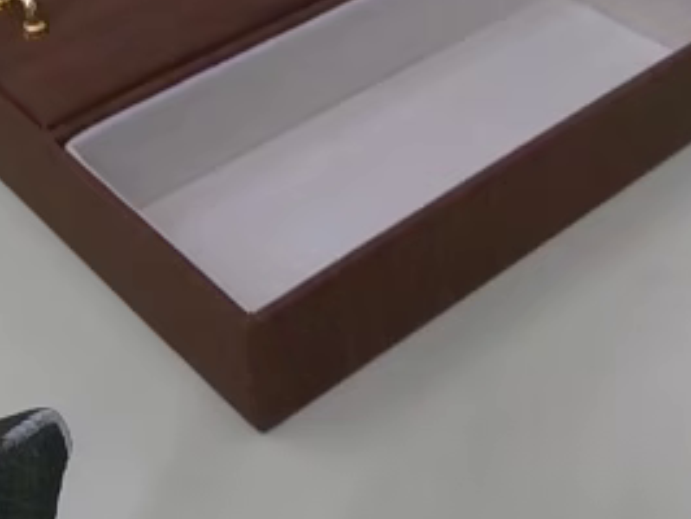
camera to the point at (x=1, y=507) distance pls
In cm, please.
8.3cm.

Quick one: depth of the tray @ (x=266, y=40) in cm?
23.9cm.

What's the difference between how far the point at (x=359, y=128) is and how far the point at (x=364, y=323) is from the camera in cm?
6.4cm.

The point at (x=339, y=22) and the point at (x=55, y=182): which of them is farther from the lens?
The point at (x=339, y=22).

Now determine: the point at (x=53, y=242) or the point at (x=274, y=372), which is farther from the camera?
The point at (x=53, y=242).

